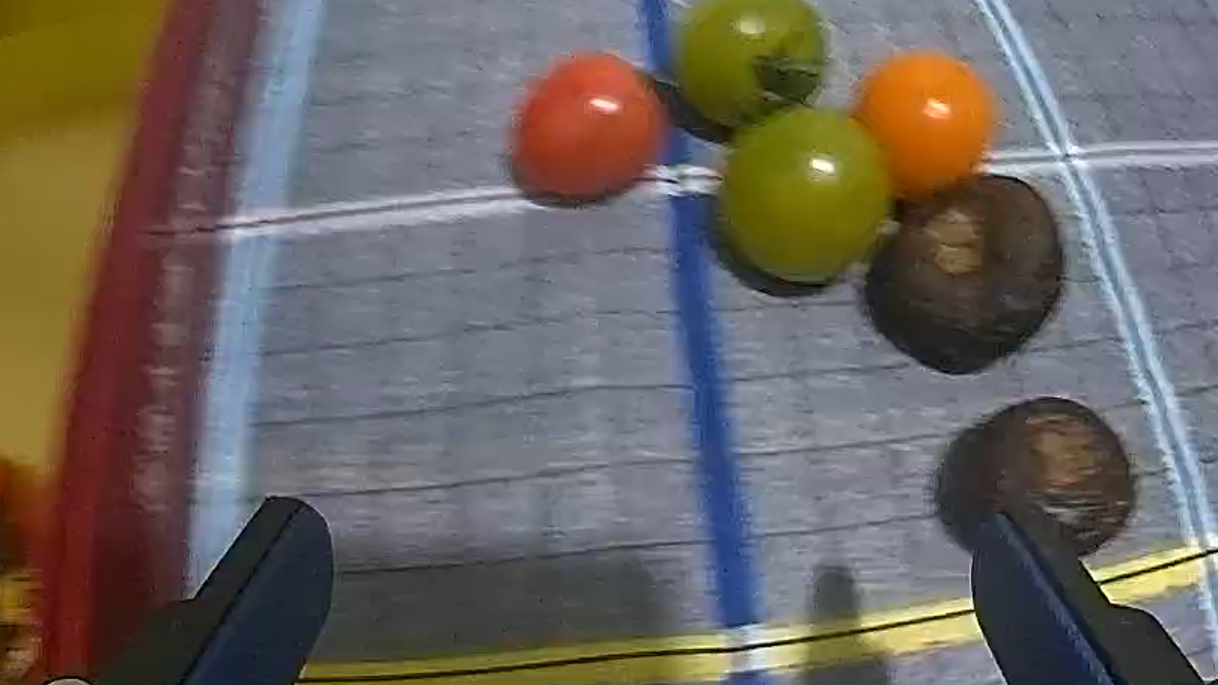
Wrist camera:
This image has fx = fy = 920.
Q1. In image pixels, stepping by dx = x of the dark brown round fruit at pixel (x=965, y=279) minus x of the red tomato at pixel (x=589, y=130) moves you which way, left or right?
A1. right

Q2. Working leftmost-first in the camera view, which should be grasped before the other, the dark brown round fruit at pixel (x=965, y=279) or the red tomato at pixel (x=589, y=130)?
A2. the red tomato

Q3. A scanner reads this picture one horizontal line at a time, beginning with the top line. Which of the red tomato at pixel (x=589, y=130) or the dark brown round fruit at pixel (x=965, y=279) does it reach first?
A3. the red tomato

